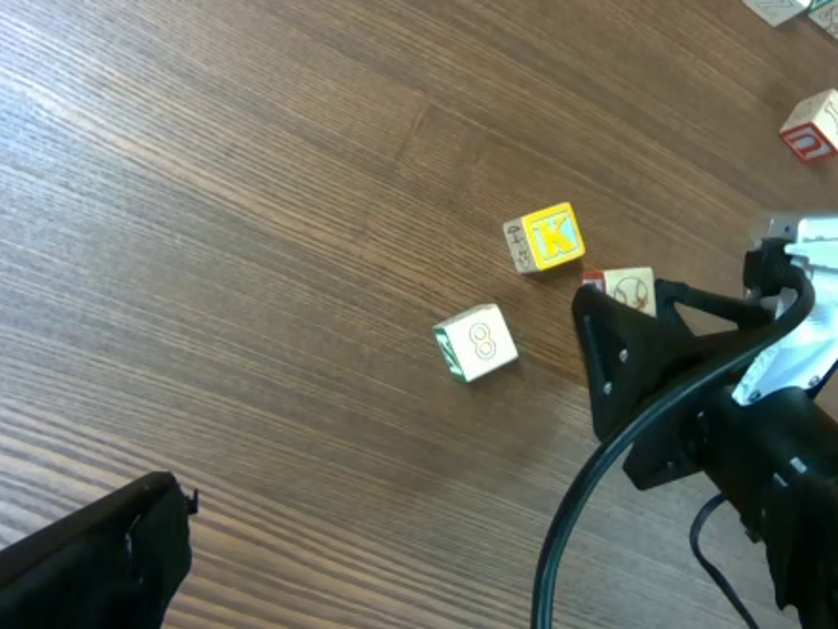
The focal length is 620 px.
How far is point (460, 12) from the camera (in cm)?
34.3
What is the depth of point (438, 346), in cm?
33.2
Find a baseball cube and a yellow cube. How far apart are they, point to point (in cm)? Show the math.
Baseball cube: pixel (477, 346), depth ≈ 30.6 cm
Yellow cube: pixel (546, 232), depth ≈ 32.1 cm
Gap in the image plane ≈ 6.8 cm
Depth gap = 32.1 - 30.6 = 1.5 cm
Straight-line distance = √(gap in the image plane² + depth gap²) = √(6.8² + 1.5²) = 7.0 cm
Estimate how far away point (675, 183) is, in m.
0.381
